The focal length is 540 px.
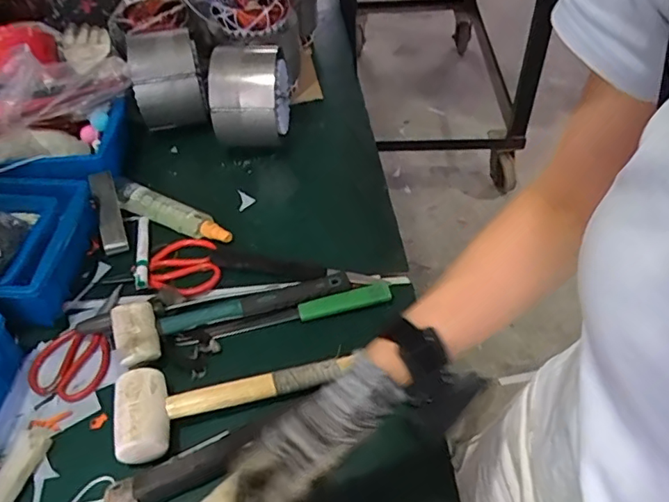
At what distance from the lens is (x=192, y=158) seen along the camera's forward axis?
0.883m

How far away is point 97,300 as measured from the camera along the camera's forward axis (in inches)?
27.62

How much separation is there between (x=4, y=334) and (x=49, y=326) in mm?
84

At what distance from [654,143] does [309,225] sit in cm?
57.4

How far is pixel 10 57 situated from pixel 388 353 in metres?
0.787

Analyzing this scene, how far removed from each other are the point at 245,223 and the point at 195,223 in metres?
0.069

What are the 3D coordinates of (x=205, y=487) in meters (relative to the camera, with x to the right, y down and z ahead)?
(-0.130, 0.238, 0.548)

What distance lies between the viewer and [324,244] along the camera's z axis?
748mm

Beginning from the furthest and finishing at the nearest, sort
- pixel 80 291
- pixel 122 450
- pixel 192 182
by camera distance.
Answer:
1. pixel 192 182
2. pixel 80 291
3. pixel 122 450

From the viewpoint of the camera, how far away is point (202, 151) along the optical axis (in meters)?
0.896

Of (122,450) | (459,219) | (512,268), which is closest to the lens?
(512,268)

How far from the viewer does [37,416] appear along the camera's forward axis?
0.608m

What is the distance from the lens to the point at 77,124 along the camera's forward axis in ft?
2.740

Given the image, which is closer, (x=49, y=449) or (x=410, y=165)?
(x=49, y=449)

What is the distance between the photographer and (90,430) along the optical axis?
1.934 feet

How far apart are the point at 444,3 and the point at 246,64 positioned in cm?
196.7

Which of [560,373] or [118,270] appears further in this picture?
[118,270]

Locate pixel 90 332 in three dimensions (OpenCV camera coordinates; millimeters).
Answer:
(-293, 98, 654)

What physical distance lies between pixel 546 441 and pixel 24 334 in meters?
0.590

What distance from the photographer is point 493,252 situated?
40.9 cm

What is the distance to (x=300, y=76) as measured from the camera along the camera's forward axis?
40.66 inches

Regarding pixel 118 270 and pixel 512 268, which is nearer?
pixel 512 268

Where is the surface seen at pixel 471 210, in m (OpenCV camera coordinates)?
(0.446, -0.133, 1.776)
